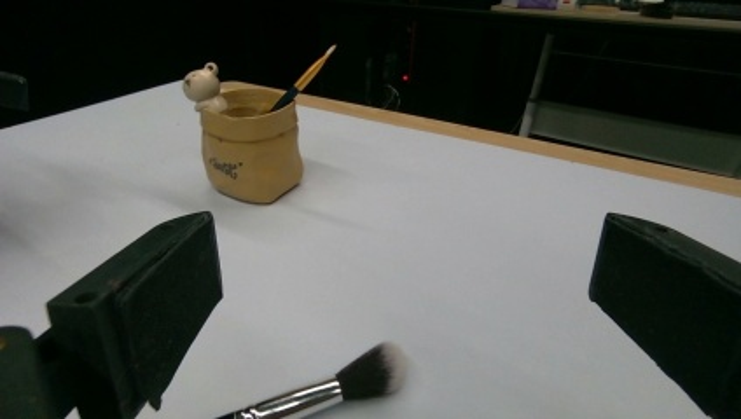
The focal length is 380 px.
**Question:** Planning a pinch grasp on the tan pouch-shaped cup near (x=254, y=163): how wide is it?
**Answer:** 75 mm

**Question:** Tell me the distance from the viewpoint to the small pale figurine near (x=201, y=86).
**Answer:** 281 mm

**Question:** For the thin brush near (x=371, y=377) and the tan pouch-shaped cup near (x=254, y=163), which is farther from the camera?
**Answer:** the tan pouch-shaped cup

